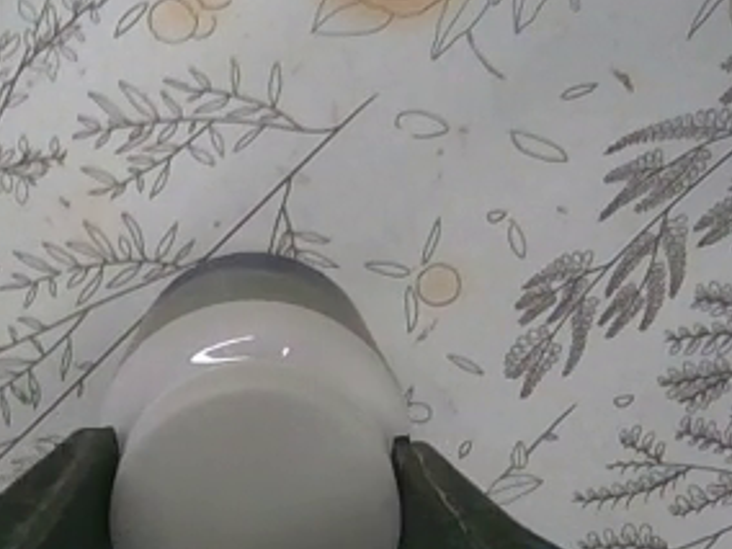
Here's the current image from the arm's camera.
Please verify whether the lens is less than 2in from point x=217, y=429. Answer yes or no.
No
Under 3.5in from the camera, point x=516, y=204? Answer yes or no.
No
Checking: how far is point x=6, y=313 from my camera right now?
The photo places point x=6, y=313 at a depth of 8.2in.
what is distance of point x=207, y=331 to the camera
The distance between the camera and point x=207, y=331 comes out to 5.7in.
